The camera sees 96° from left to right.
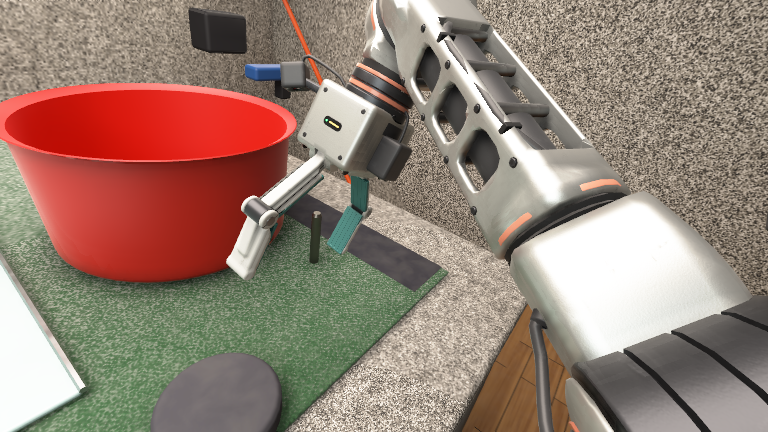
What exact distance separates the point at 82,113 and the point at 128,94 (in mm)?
103

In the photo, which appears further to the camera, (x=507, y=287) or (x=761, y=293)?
(x=761, y=293)

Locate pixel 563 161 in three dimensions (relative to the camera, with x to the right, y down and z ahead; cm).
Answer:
(9.4, -2.8, 18.3)

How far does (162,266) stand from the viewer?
1.982 ft

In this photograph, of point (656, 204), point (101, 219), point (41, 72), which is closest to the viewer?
point (656, 204)

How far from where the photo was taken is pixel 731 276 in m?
0.132

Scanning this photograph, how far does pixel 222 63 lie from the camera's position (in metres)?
2.327

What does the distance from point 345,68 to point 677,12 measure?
5.411 feet

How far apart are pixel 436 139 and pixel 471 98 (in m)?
0.044

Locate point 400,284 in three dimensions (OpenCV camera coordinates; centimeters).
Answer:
(3.4, 14.3, 73.1)

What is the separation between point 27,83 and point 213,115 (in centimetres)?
148.0

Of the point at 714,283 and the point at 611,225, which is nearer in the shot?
the point at 714,283

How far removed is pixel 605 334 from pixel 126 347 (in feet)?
2.026

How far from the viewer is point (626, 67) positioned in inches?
55.71

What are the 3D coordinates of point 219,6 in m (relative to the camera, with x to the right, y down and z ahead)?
(-1.018, -1.297, 2.170)

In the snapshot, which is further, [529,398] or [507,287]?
[529,398]

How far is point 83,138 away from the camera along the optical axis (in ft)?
2.485

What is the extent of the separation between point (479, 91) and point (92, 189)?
1.873 ft

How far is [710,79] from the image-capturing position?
1.284 m

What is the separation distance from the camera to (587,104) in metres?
1.534

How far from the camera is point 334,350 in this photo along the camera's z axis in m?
0.566

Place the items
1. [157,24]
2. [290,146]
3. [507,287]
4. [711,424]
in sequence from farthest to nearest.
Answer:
[290,146] > [157,24] > [507,287] > [711,424]

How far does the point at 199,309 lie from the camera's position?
0.596 m
